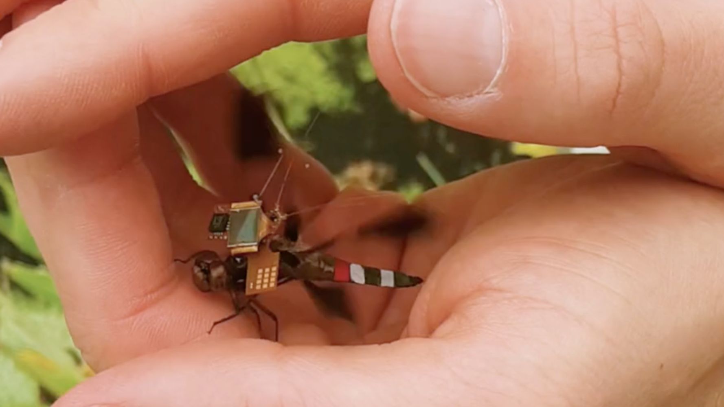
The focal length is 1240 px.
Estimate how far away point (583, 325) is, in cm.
18.1
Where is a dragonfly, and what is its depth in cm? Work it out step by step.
Location: (280, 242)
Opposite edges: (217, 206), (413, 286)
Size in the image = √((413 − 217)² + (286 − 206)²) = 212 px
True size ≈ 3.6 cm
Distance from the camera = focal length × true size / size in the image = 1240 × 3.6 / 212 = 21.1 cm
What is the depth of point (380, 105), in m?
0.267
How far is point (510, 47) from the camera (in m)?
0.170
